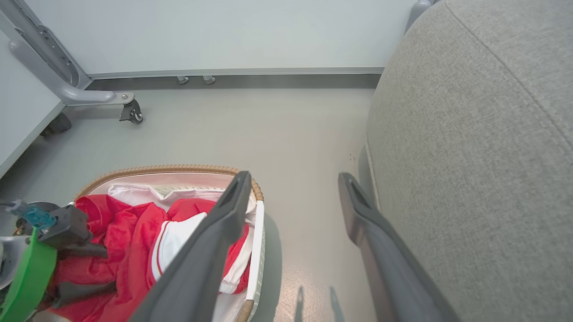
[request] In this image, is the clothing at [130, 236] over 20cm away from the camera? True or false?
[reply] true
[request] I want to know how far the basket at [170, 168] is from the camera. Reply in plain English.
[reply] Along the camera's viewing axis, the basket at [170, 168] is 34.2cm out.
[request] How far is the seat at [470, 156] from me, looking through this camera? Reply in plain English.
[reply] From the viewpoint of this photo, the seat at [470, 156] is 15.3cm away.
